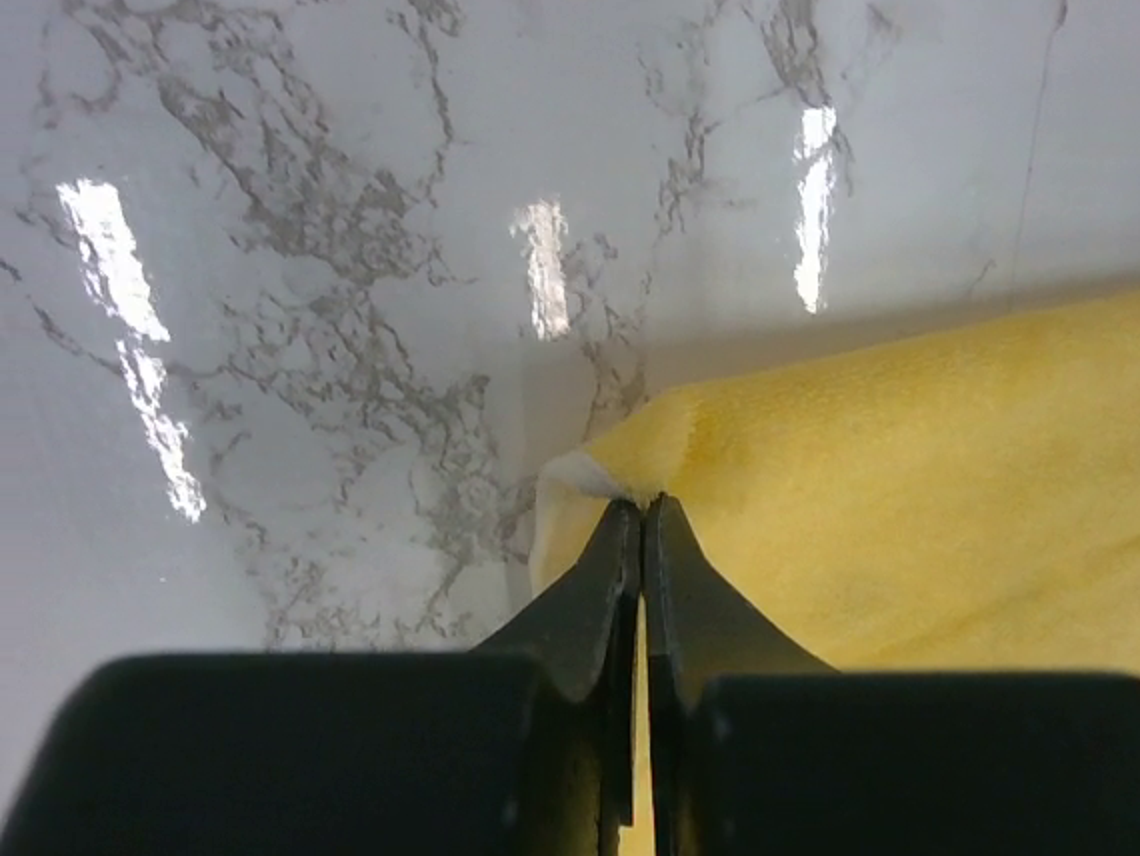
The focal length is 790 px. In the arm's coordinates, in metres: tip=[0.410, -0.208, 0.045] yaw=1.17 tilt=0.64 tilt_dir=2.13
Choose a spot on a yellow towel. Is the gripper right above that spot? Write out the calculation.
Yellow towel: pixel (981, 495)
Going straight down, the gripper lands at: (586, 452)
Error right in the image ≈ 0.118 m
Error up in the image ≈ -0.032 m
Image right, in the arm's axes = (cos(yaw), sin(yaw)) = (cos(1.17), sin(1.17)) = (0.390, 0.921)
Image up, in the arm's axes = (-sin(yaw), cos(yaw)) = (-0.921, 0.390)
Move = error right × image right + error up × image up = 0.118 × (0.390, 0.921) + (-0.032) × (-0.921, 0.390) = (0.075, 0.096) m
Goal = tip + move = (0.410, -0.208) + (0.075, 0.096) = (0.485, -0.112) m
Length of the move = √(0.075² + 0.096²) = 0.122 m
Lined up (within 0.02 m)? 0.122 ≥ 0.02, so no
